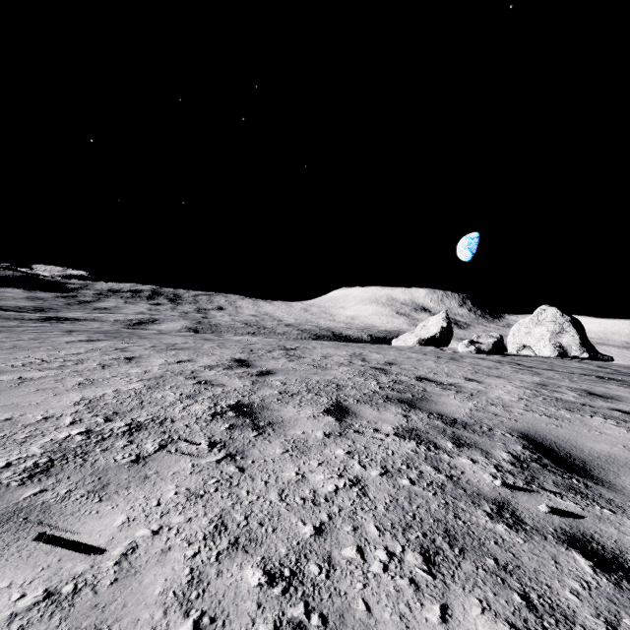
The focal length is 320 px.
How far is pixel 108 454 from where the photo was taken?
7.17ft

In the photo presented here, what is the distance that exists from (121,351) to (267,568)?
717 centimetres

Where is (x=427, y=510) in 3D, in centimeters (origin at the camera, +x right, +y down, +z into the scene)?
(62, 107, 173)

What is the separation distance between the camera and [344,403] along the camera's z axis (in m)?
3.87

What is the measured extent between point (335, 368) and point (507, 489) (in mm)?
4760

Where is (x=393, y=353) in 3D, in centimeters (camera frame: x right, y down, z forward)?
(293, 145, 1178)

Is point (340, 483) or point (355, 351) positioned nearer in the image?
point (340, 483)

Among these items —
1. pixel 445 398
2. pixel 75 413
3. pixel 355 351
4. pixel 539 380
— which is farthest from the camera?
pixel 355 351

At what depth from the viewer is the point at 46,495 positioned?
5.57 ft

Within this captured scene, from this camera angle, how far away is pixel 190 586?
1.19 m

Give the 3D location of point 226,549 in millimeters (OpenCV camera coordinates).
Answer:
(-386, 1029, 1381)

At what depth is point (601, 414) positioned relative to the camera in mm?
4113

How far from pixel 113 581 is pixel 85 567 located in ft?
0.52

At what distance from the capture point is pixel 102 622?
1.04 meters

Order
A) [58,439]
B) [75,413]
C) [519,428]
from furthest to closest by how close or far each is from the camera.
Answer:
[519,428] > [75,413] > [58,439]

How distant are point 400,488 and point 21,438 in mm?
2729

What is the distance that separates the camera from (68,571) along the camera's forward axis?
4.04 feet

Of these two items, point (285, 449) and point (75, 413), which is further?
point (75, 413)

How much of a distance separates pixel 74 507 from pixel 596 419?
5191 mm

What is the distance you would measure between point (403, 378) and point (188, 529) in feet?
16.8

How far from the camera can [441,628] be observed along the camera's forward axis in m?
1.08

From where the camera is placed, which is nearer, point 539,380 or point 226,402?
point 226,402

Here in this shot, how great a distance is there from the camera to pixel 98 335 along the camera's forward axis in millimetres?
11312
